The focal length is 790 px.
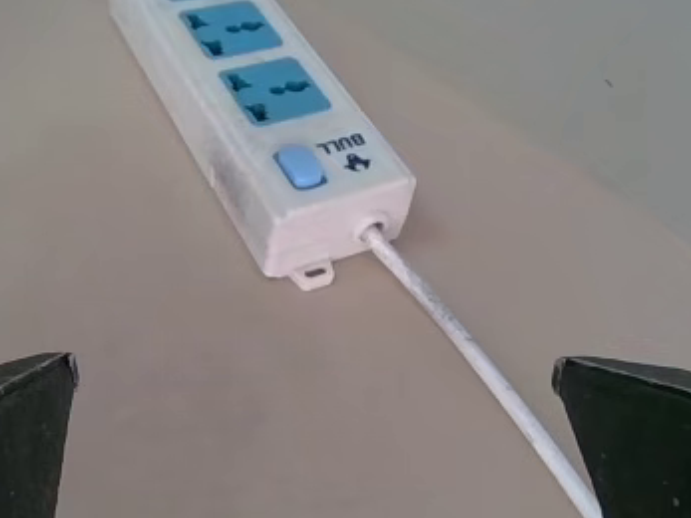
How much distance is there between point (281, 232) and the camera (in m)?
0.251

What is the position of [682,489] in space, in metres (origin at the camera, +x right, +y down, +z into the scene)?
(0.033, 0.023, 0.080)

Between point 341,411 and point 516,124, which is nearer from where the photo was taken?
point 341,411

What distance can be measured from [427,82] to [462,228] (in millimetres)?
88

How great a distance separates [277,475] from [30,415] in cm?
15.6

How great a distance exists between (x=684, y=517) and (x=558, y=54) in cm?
34.3

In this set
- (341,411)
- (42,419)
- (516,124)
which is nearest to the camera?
(42,419)

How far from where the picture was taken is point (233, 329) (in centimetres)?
26.2

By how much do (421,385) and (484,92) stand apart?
0.522 feet

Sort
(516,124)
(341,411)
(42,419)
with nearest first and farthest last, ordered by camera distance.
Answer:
(42,419), (341,411), (516,124)

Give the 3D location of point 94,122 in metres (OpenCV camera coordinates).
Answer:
(-0.102, -0.056, 0.315)

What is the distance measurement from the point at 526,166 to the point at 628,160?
48 mm

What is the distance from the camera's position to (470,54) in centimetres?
38.1

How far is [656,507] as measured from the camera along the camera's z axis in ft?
0.276

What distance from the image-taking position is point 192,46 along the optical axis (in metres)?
0.294

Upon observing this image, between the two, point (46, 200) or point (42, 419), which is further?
point (46, 200)

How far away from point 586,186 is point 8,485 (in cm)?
29.6

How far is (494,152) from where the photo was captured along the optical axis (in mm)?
337

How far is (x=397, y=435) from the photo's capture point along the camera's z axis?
247 millimetres

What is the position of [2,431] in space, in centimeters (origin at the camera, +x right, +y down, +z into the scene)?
(-3.3, 1.7, 7.3)

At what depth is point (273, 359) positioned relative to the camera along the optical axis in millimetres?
257

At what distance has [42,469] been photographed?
8.6cm
